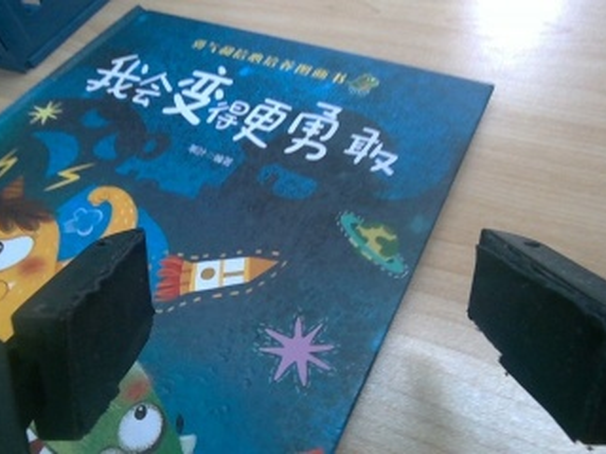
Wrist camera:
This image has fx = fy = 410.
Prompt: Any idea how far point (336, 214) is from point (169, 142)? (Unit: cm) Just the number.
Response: 8.4

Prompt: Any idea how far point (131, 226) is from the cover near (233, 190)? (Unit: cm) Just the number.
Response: 4.2

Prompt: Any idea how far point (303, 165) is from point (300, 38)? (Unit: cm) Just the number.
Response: 10.6

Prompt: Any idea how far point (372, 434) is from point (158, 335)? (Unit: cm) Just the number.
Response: 7.1

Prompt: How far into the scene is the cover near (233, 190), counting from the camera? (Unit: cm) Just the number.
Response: 16.2

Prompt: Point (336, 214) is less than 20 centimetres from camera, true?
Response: Yes.

